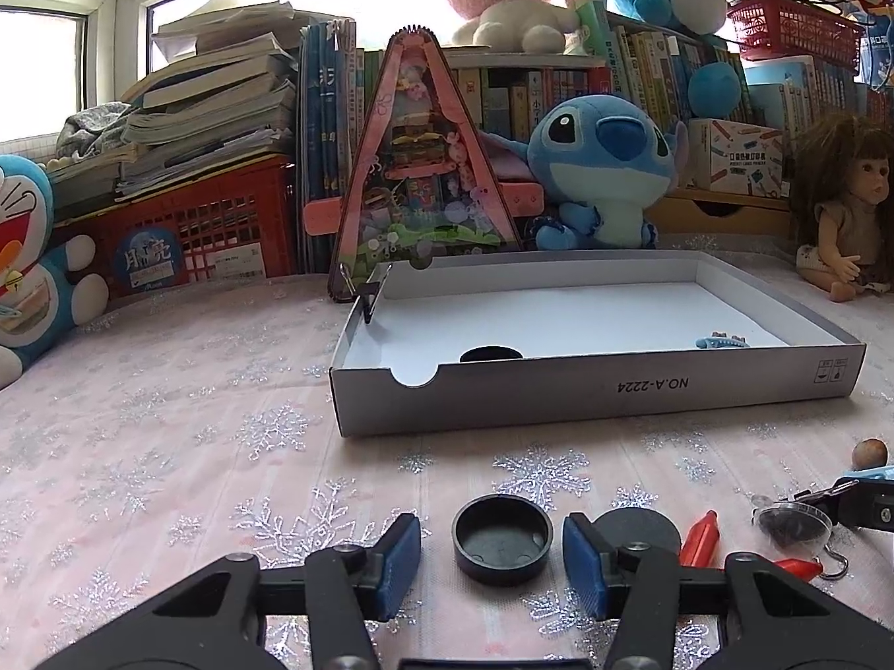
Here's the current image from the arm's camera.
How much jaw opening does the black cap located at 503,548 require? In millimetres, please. 33 millimetres
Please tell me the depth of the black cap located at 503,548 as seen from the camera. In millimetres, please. 158 millimetres
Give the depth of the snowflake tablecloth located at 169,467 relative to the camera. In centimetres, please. 20.3 centimetres
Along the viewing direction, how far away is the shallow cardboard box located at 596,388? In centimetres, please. 22.3 centimetres
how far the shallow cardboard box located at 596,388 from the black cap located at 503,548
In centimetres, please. 9.6 centimetres
